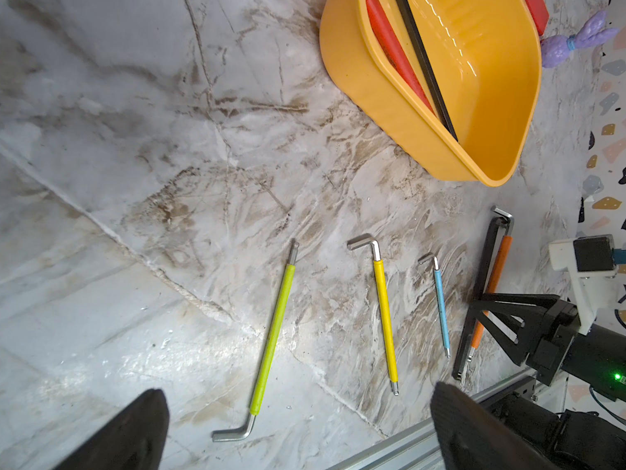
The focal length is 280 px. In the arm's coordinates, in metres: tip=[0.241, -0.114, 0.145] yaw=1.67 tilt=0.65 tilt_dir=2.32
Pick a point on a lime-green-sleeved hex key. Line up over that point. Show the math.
Lime-green-sleeved hex key: at (223, 435)
Spot straight below the gripper: (207, 301)
Error right in the picture ~ 0.009 m
Error up in the picture ~ -0.106 m
Picture right, in the arm's axes = (cos(yaw), sin(yaw)) = (cos(1.67), sin(1.67)) = (-0.099, 0.995)
Picture up, in the arm's axes = (-sin(yaw), cos(yaw)) = (-0.995, -0.099)
Move = error right * picture right + error up * picture up = 0.009 * (-0.099, 0.995) + (-0.106) * (-0.995, -0.099) = (0.105, 0.019) m
Target = tip + move = (0.241, -0.114) + (0.105, 0.019) = (0.346, -0.095) m
Distance to move = sqrt(0.105**2 + 0.019**2) = 0.107 m
Already lined up (within 0.02 m)? 0.107 >= 0.02, so no
